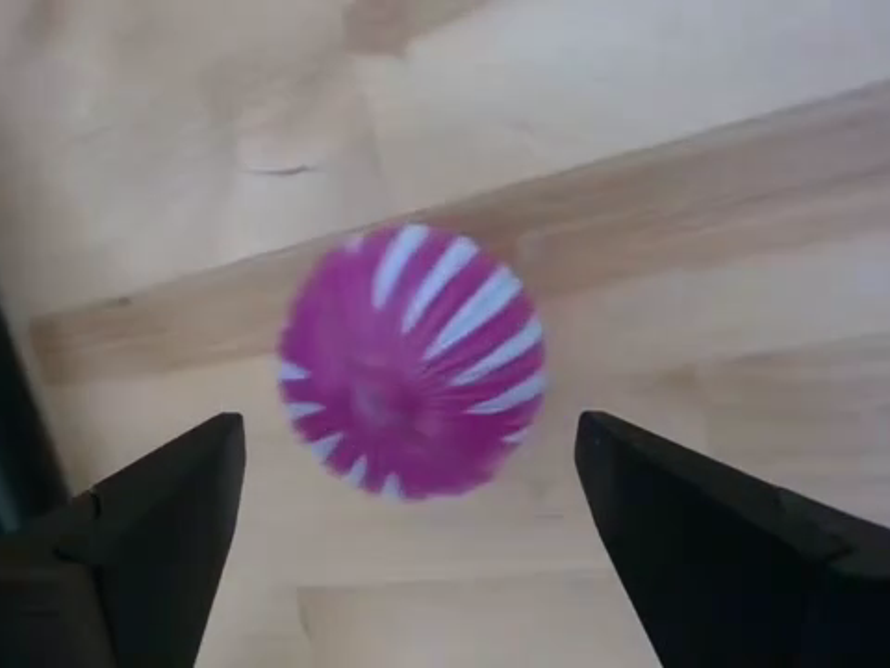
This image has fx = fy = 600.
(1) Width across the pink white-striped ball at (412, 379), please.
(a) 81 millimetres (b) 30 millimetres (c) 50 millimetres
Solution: (c)
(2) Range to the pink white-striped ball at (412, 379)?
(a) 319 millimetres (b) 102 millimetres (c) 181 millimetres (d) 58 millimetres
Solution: (b)
